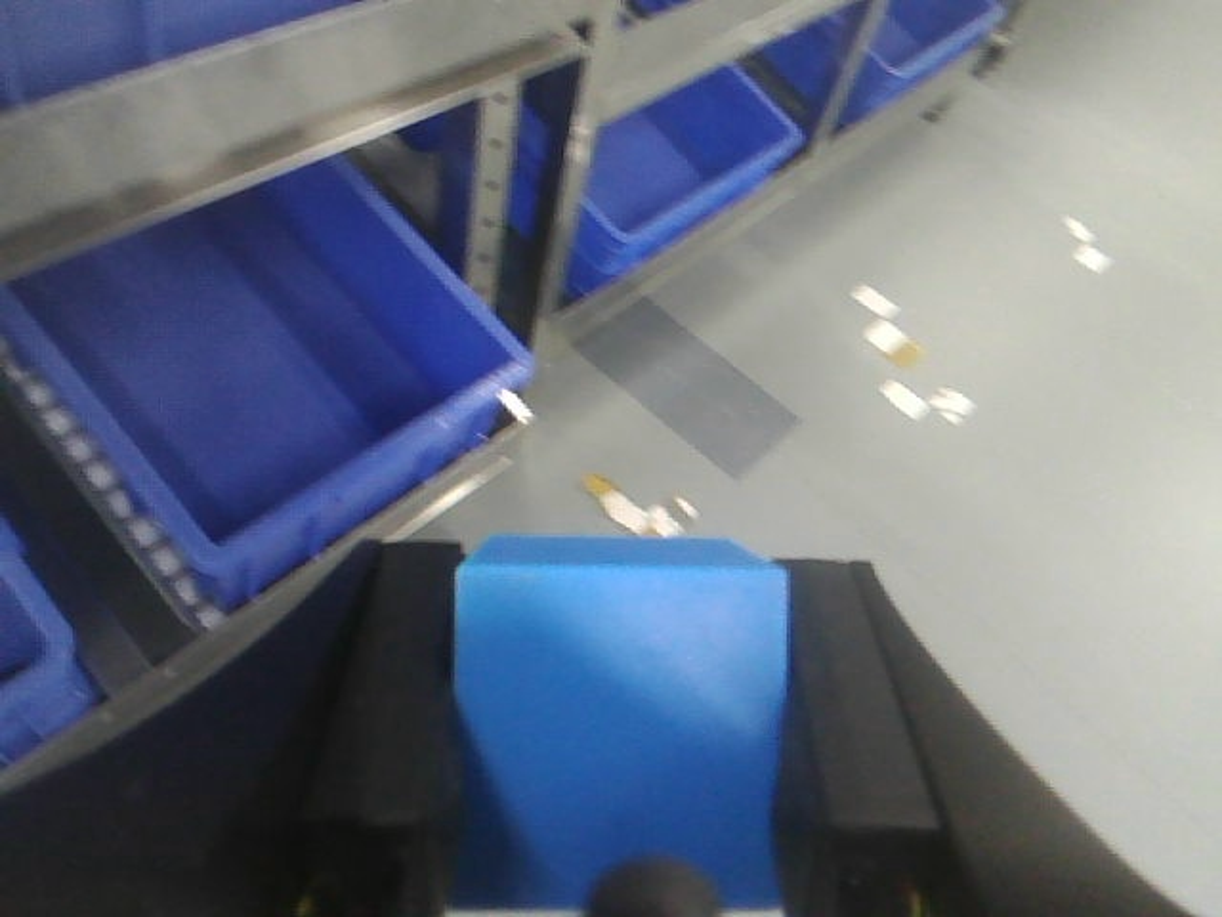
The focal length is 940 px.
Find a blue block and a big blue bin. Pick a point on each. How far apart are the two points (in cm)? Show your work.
Blue block: pixel (621, 663), depth ≈ 9.9 cm
Big blue bin: pixel (273, 362), depth ≈ 95.5 cm
Gap in the image plane ≈ 33.2 cm
Depth gap = 95.5 - 9.9 = 85.6 cm
Straight-line distance = √(gap in the image plane² + depth gap²) = √(33.2² + 85.6²) = 91.8 cm
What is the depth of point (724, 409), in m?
1.44
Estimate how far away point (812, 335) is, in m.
1.55
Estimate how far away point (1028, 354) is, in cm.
162.3
